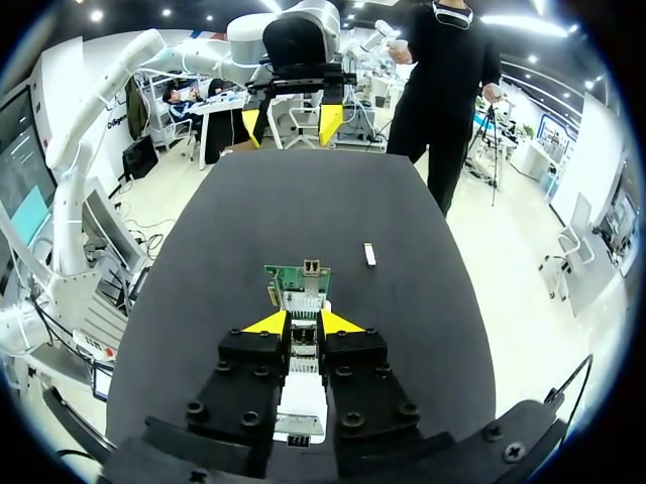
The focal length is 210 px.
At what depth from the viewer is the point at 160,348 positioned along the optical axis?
25.9 cm

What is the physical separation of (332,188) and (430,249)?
28.3 centimetres

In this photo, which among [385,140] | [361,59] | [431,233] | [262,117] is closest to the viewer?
[262,117]

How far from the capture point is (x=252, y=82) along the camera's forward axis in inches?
8.19

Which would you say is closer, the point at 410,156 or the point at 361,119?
the point at 410,156

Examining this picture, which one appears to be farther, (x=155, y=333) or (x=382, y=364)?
(x=155, y=333)

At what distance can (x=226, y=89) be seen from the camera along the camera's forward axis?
2040 mm

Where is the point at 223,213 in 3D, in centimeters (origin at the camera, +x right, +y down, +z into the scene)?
(-21.0, -5.4, 48.4)

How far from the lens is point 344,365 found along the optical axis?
71 mm

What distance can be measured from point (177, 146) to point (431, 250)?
3.84 metres

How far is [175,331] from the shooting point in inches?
11.22

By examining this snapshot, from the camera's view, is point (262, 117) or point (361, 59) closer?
point (262, 117)

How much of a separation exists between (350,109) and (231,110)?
1309 mm

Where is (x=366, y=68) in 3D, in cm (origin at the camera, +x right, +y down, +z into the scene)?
(64.9, -195.1, 184.8)

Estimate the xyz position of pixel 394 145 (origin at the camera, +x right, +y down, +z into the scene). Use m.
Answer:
(0.473, -0.514, 1.075)

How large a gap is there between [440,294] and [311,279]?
26.8cm

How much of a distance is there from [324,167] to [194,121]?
2.40 m

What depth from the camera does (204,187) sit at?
56.8 cm

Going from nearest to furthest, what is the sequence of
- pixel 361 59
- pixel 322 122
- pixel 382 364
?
pixel 382 364 < pixel 322 122 < pixel 361 59

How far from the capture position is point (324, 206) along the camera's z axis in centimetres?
48.9

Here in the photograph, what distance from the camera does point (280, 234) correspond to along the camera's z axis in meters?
0.43

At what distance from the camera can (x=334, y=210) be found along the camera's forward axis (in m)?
0.48

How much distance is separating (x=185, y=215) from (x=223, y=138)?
6.667 feet
